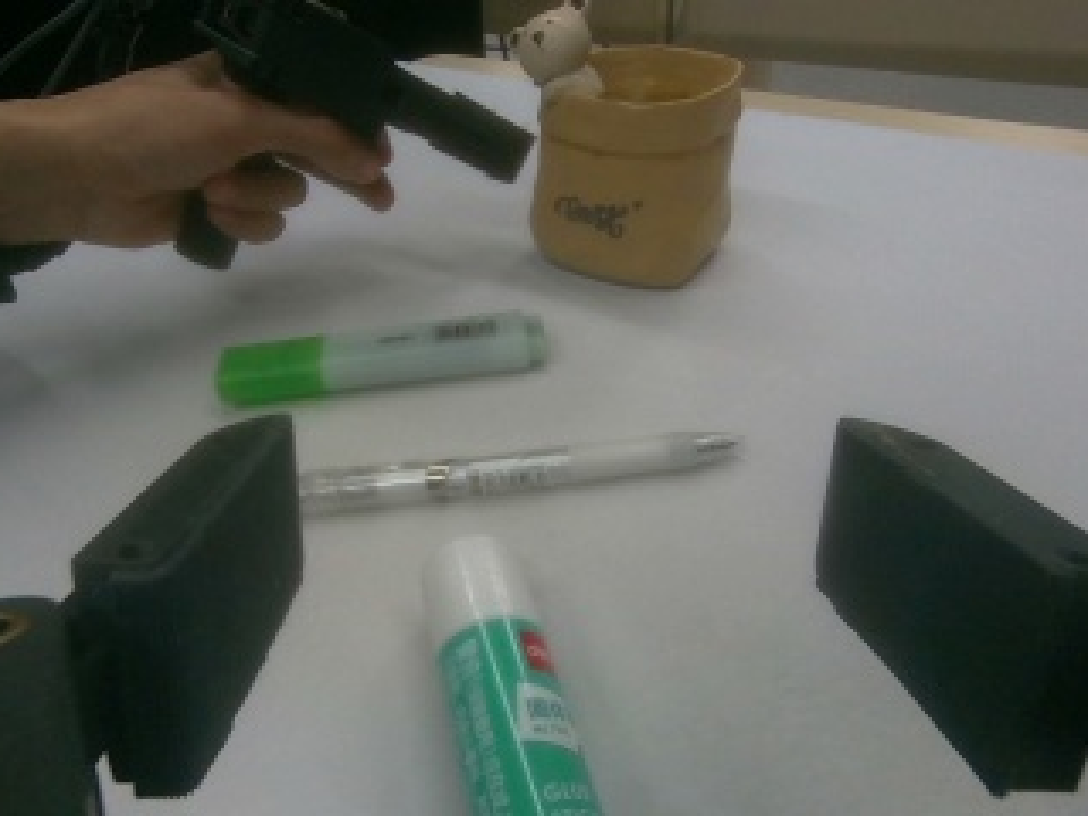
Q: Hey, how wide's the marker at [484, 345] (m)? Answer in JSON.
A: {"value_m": 0.020}
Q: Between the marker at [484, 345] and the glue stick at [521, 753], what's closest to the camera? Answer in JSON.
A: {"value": "glue stick"}
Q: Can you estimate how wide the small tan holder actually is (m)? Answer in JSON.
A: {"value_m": 0.073}
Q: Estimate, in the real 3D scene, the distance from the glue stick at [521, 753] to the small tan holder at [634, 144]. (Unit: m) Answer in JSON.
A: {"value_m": 0.217}
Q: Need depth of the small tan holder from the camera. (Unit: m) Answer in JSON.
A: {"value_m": 0.274}
